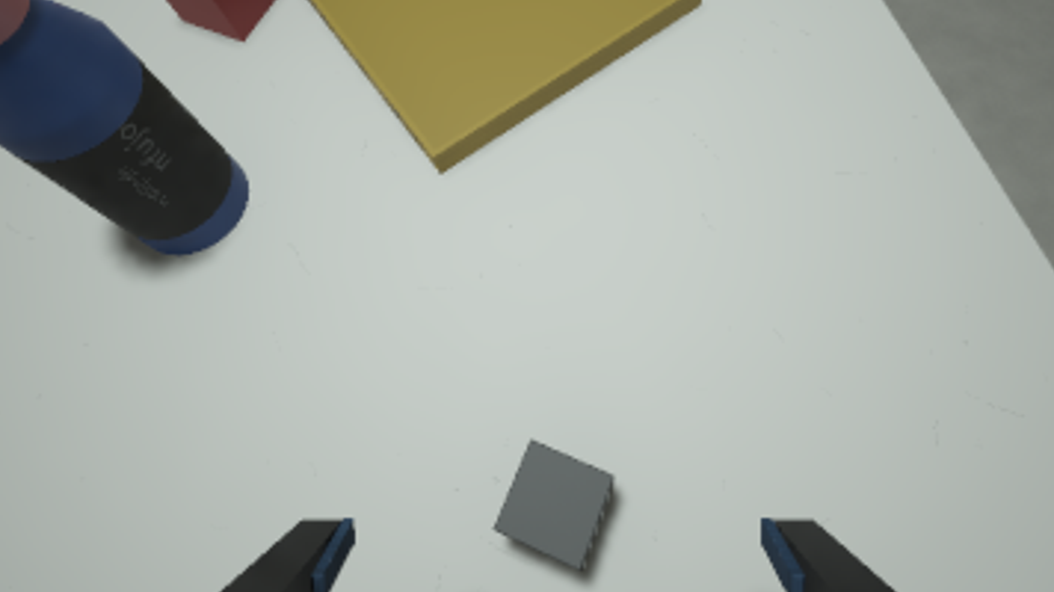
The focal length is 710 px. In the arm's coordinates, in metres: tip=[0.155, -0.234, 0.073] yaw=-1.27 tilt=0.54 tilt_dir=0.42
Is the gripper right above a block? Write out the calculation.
Block: pixel (555, 504)
Going straight down, the gripper lands at: (578, 540)
Gap right in the picture ~ -0.007 m
Gap up in the picture ~ 0.009 m
Picture right, in the arm's axes = (cos(yaw), sin(yaw)) = (cos(-1.27), sin(-1.27)) = (0.296, -0.955)
Picture up, in the arm's axes = (-sin(yaw), cos(yaw)) = (0.955, 0.296)
Move = gap right * picture right + gap up * picture up = -0.007 * (0.296, -0.955) + 0.009 * (0.955, 0.296) = (0.007, 0.009) m
Target = tip + move = (0.155, -0.234) + (0.007, 0.009) = (0.162, -0.225) m
Distance to move = sqrt(0.007**2 + 0.009**2) = 0.011 m
Lined up (within 0.02 m)? 0.011 < 0.02, so yes
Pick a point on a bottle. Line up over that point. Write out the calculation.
Bottle: pixel (63, 96)
Going straight down, the gripper lands at: (578, 540)
Gap right in the picture ~ -0.141 m
Gap up in the picture ~ 0.112 m
Picture right, in the arm's axes = (cos(yaw), sin(yaw)) = (cos(-1.27), sin(-1.27)) = (0.296, -0.955)
Picture up, in the arm's axes = (-sin(yaw), cos(yaw)) = (0.955, 0.296)
Move = gap right * picture right + gap up * picture up = -0.141 * (0.296, -0.955) + 0.112 * (0.955, 0.296) = (0.065, 0.168) m
Target = tip + move = (0.155, -0.234) + (0.065, 0.168) = (0.220, -0.066) m
Distance to move = sqrt(0.065**2 + 0.168**2) = 0.180 m
Already lined up (within 0.02 m)? 0.180 >= 0.02, so no
